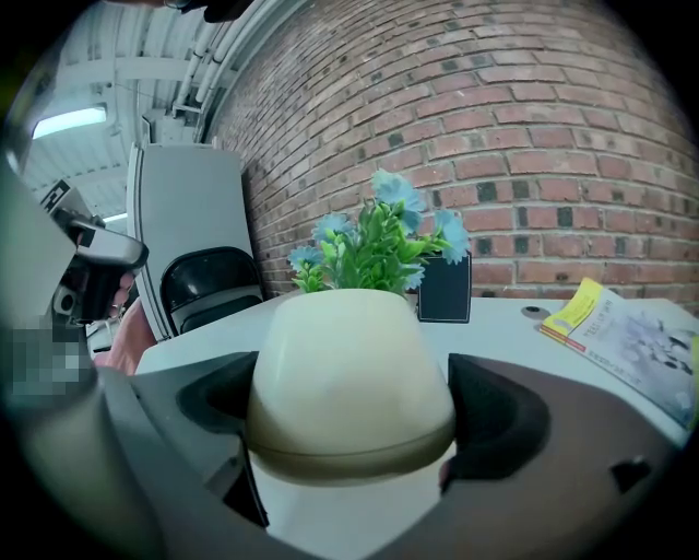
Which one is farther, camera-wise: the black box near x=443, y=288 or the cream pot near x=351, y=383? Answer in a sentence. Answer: The black box sits farther back.
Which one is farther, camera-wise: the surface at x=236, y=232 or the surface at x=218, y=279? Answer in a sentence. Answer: The surface at x=236, y=232 sits farther back.
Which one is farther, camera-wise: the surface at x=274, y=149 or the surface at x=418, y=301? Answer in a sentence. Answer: The surface at x=274, y=149 sits farther back.
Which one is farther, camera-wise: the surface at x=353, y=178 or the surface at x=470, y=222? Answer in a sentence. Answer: The surface at x=353, y=178 sits farther back.
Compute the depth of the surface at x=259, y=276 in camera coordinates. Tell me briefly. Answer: Looks like 31 inches.
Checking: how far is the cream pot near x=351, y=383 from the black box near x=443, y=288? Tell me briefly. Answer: Roughly 10 inches.
